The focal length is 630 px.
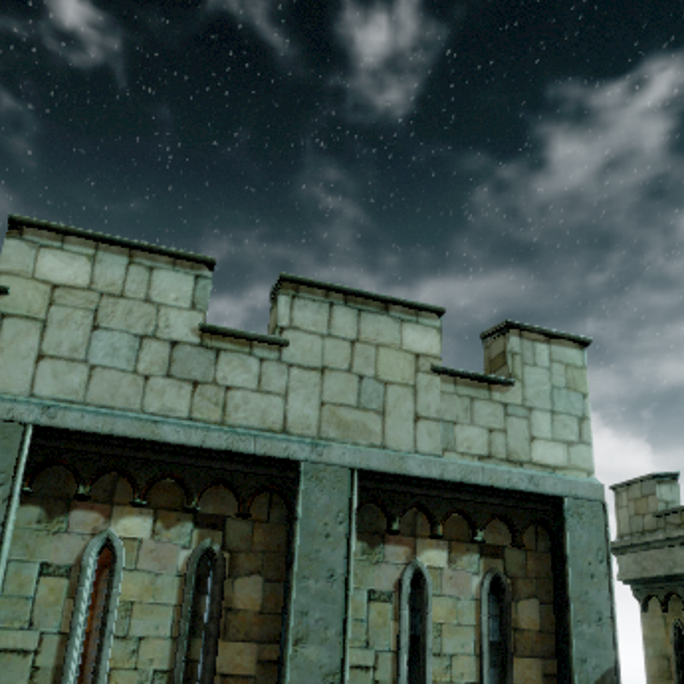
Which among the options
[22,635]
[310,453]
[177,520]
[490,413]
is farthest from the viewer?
[490,413]

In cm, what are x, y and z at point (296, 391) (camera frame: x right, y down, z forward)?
(-49, 58, 683)

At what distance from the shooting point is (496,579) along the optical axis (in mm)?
6835

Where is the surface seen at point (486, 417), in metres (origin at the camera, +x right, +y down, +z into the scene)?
(1.71, 0.94, 7.46)

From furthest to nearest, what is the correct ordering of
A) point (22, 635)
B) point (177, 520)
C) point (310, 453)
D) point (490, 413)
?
1. point (490, 413)
2. point (310, 453)
3. point (177, 520)
4. point (22, 635)

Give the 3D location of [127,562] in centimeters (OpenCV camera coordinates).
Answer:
(-204, 212, 577)

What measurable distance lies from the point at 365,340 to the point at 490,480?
215 cm

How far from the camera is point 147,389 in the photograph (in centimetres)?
634

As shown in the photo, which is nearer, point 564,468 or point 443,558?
point 443,558

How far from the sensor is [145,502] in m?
6.00

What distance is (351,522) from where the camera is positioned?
6336 millimetres

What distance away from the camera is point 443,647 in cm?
633

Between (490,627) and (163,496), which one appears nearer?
(163,496)

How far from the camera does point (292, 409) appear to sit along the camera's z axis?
22.1ft

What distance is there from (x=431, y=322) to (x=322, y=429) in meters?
2.00

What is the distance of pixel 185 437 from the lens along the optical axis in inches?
244

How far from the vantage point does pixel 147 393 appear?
249 inches

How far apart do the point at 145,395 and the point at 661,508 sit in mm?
10668

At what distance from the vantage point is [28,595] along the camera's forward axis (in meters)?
5.41

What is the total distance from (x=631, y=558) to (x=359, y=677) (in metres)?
8.91

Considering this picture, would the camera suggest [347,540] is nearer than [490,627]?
Yes

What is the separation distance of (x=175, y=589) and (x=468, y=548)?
324cm

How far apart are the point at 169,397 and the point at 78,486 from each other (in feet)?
4.01
